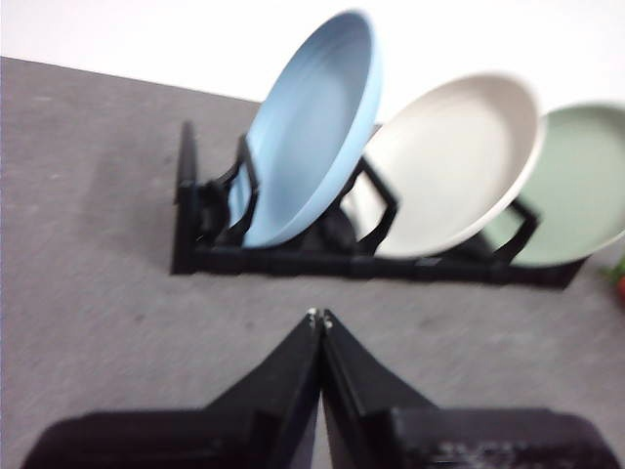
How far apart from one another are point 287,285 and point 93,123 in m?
0.326

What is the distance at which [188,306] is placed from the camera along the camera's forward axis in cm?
31.2

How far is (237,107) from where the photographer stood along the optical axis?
26.51 inches

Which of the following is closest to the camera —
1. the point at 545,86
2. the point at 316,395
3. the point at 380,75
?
the point at 316,395

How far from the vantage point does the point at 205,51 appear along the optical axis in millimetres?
659

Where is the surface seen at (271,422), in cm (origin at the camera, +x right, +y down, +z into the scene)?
(-0.7, 2.9, 6.8)

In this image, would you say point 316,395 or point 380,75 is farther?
point 380,75

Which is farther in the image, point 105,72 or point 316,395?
point 105,72

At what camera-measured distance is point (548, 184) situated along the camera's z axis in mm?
483

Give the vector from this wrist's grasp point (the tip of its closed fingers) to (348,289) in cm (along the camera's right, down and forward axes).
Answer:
(2.4, 1.9, 24.0)

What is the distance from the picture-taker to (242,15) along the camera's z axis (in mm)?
642

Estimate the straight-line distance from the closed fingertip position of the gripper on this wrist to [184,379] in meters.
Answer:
0.165

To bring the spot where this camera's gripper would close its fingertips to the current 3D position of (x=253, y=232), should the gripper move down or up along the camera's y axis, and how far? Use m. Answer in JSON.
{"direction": "up", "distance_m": 0.029}

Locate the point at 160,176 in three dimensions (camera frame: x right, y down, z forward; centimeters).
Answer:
(-16.1, -5.9, 45.0)

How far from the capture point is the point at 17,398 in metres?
0.228

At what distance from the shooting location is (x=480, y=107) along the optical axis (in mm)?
417

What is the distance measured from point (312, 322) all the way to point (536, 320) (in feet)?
1.140

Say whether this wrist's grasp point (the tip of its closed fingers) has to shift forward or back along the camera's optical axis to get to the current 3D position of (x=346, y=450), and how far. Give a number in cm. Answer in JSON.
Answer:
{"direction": "back", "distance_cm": 4.6}

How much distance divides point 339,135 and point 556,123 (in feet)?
0.990

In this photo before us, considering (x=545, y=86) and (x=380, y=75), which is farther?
(x=545, y=86)

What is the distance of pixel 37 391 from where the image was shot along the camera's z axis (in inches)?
9.22

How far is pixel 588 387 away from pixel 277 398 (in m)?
0.351

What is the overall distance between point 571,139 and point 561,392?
0.285 meters

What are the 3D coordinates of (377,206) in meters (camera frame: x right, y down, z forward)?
(0.058, -0.029, 0.445)

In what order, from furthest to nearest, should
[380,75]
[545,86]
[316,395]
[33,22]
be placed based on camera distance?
1. [545,86]
2. [33,22]
3. [380,75]
4. [316,395]

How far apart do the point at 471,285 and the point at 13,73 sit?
0.616 m

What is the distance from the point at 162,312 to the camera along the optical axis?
0.302m
